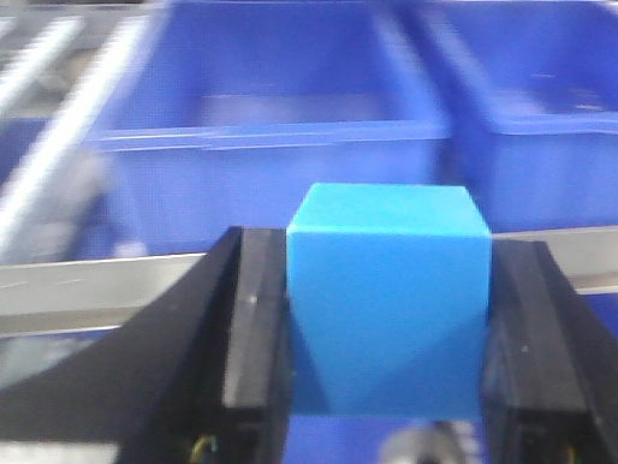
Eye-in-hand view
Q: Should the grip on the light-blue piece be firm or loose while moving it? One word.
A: Firm
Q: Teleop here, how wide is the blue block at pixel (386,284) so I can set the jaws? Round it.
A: 0.03m.
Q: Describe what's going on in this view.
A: Dark gripper fingers sit either side of a light blue block in the foreground. Behind it, out of focus, are darker blue open bins and a pale horizontal rail. A pale bar also runs diagonally along the left side.
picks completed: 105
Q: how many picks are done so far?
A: 105 picks have been completed so far.
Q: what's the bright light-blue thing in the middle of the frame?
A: A plain block
